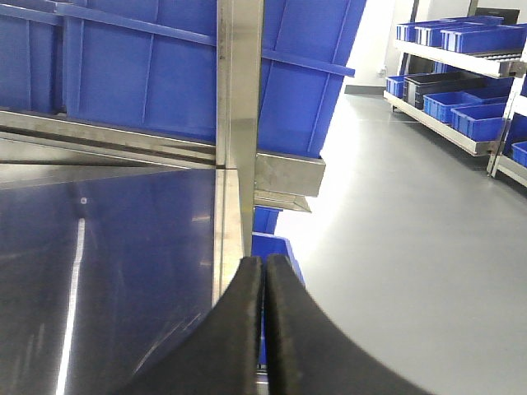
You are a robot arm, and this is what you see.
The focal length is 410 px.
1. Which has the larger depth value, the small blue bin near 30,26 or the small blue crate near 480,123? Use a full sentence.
Between the small blue bin near 30,26 and the small blue crate near 480,123, the object deeper in the scene is the small blue crate.
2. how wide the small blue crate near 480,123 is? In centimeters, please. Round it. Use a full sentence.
Side to side, the width of the small blue crate near 480,123 is about 36 centimeters.
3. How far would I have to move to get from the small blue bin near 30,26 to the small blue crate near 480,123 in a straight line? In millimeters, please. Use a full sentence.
The real-world distance between the small blue bin near 30,26 and the small blue crate near 480,123 is approximately 2928 millimeters.
